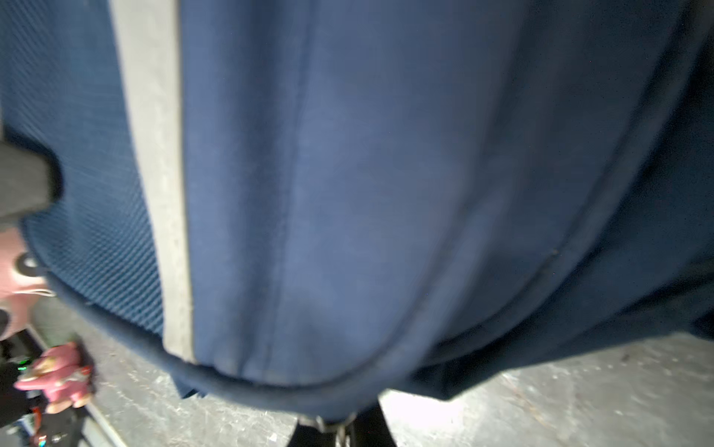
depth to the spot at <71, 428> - 27.5cm
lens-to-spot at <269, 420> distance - 18.7cm
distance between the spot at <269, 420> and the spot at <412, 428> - 10.6cm
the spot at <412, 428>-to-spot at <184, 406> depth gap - 7.2cm
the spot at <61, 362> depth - 26.0cm
